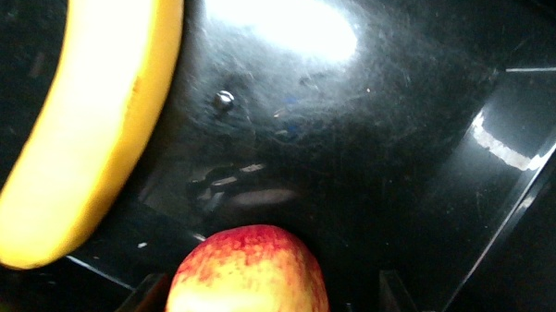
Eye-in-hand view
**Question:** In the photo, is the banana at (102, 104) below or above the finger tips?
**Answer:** Above

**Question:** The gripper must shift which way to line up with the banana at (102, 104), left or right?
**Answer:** Left

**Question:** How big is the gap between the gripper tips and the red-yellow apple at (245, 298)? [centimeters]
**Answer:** 4.4 cm

